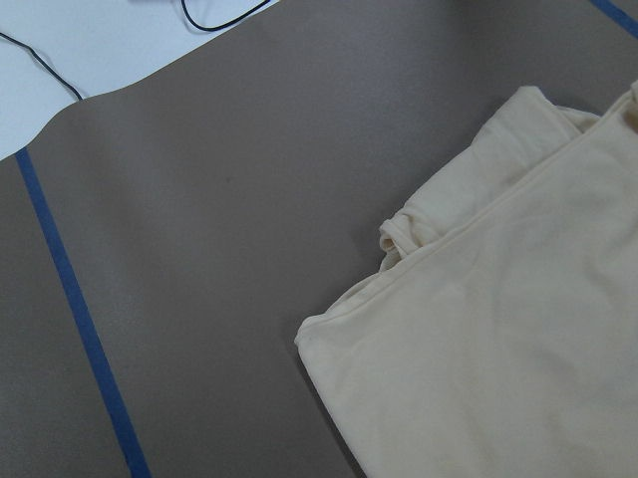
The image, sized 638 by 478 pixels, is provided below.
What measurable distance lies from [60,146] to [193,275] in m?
0.153

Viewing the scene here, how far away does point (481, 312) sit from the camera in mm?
253

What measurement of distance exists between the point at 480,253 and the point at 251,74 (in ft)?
0.671

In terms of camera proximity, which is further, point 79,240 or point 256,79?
point 256,79

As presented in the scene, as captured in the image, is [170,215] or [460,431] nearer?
[460,431]

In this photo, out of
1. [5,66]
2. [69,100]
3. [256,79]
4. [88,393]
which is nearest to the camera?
[88,393]

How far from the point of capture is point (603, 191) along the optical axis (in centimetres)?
26.7

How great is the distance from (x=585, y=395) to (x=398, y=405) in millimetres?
92

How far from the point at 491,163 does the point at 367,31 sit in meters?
0.140

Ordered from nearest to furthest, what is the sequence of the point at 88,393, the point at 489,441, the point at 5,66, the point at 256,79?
1. the point at 489,441
2. the point at 88,393
3. the point at 256,79
4. the point at 5,66

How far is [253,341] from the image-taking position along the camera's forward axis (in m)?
0.266

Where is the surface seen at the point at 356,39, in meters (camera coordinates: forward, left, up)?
(0.335, -0.027, 0.146)

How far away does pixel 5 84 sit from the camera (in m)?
0.515

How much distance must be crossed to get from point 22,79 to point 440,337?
0.531m

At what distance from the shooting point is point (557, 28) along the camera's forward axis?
1.024 ft

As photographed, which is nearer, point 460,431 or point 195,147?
point 460,431

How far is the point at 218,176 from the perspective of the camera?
1.015 ft

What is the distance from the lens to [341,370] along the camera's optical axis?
251 millimetres

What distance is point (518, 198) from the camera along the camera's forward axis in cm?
26.8

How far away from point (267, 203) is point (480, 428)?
17.6cm

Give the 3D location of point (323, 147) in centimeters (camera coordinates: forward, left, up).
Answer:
(30.6, -0.3, 6.2)

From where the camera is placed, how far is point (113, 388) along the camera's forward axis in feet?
0.876

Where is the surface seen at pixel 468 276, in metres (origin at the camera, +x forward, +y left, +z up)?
(0.261, -0.084, -0.019)
